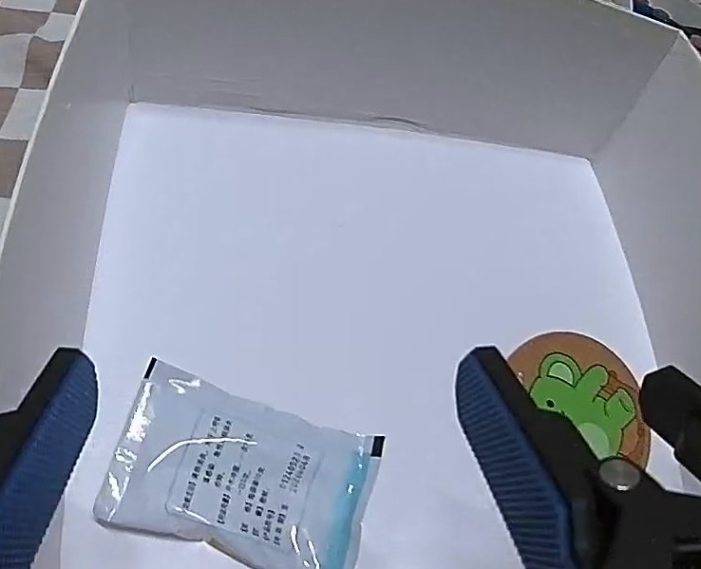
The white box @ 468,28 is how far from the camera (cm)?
About 27 cm.

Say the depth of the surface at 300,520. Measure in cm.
About 21 cm.

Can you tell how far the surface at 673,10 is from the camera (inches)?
About 20 in.

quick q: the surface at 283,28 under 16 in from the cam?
Yes.

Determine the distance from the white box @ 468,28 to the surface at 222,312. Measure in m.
About 0.18 m.

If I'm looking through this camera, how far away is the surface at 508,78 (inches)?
About 12 in.

